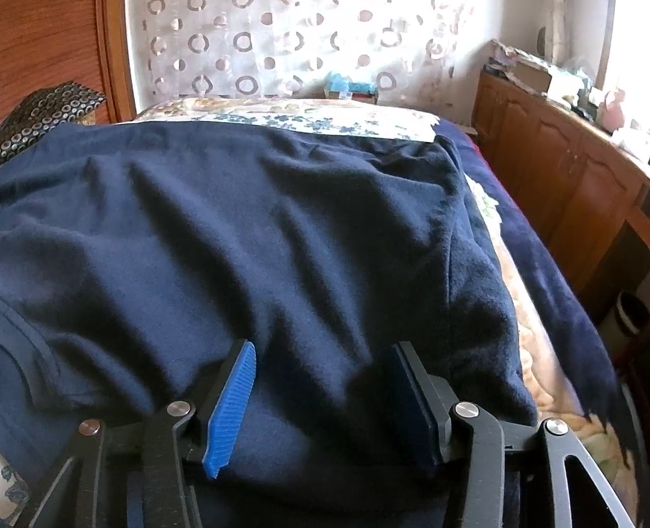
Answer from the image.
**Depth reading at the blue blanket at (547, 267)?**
59.0cm

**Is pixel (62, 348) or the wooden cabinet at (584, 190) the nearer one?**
Pixel (62, 348)

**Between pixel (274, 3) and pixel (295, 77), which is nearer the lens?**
Pixel (274, 3)

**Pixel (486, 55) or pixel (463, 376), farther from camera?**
Pixel (486, 55)

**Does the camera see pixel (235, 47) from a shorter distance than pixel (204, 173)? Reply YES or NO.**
NO

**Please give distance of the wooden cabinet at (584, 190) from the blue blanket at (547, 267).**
66.4cm

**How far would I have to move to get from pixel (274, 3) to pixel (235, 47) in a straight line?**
36.4cm

